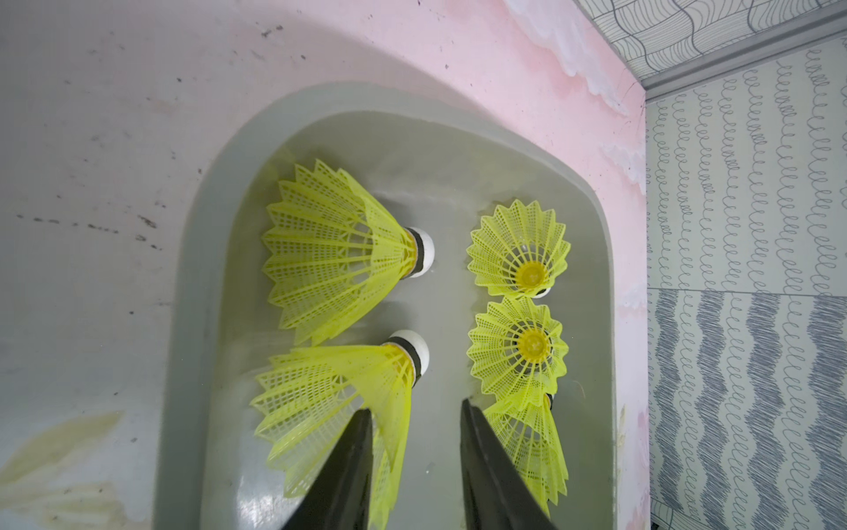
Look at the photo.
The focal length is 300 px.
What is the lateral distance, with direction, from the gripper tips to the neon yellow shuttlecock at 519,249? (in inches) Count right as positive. +2.8
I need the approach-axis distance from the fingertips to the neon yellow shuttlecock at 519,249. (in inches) 4.9
